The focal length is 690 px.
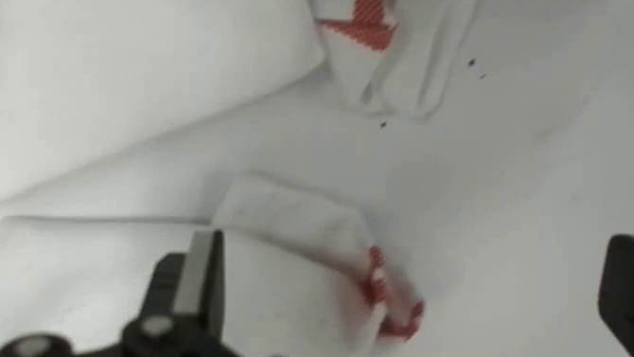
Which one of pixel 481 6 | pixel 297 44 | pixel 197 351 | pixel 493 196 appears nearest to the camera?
pixel 197 351

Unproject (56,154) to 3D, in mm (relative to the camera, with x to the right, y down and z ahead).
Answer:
(-92, -8, 241)

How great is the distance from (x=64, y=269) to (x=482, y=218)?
177mm

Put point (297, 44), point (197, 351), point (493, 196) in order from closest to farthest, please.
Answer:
point (197, 351) < point (297, 44) < point (493, 196)

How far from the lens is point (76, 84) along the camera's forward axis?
0.791 feet

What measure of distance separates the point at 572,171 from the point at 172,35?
176mm

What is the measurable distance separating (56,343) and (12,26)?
0.153 meters

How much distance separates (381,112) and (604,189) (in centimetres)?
11.1

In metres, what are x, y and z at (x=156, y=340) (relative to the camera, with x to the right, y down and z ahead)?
(-0.026, 0.026, 0.112)

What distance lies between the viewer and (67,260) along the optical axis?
27.5cm

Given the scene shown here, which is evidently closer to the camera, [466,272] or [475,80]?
[475,80]

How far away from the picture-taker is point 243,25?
23.2 centimetres

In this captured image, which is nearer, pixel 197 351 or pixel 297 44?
pixel 197 351

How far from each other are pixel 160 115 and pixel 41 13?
0.053 metres

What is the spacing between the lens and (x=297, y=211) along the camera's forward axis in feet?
0.939

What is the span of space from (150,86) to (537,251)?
18.5 cm

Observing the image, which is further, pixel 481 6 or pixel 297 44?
pixel 481 6

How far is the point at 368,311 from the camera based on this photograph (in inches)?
12.34

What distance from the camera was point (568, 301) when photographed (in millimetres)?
333

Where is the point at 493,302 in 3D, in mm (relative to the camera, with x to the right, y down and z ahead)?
(82, 58, 328)

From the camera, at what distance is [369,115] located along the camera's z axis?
0.270 metres

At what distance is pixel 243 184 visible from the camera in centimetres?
27.5

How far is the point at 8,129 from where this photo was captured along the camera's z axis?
241 mm
